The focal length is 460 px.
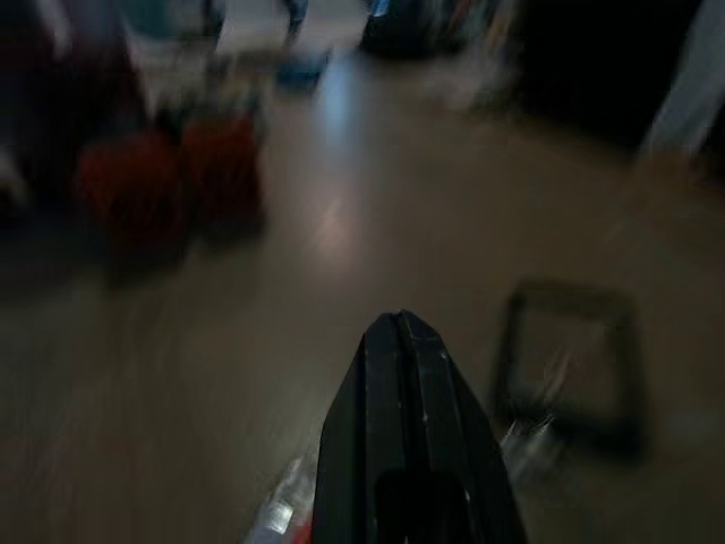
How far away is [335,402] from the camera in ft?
0.296

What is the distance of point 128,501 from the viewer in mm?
182

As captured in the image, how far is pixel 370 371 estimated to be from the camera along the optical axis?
82mm

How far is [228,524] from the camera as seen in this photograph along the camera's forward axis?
0.172m

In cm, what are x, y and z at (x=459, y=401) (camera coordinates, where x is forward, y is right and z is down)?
(7.4, 1.6, 2.1)

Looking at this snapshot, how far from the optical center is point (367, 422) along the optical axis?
0.250 feet

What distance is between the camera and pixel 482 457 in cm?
6.6

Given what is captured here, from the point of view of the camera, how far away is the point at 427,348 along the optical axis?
0.080 metres

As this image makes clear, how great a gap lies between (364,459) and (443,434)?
13 millimetres

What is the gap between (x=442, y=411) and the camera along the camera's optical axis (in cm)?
7.3

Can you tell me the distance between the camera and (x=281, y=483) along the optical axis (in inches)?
7.00

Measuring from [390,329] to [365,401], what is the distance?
1.7cm

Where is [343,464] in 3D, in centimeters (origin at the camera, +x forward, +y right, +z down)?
(7.3, -0.3, 3.1)

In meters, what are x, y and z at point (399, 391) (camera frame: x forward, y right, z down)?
(0.076, 0.006, 0.020)

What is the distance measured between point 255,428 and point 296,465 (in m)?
0.034
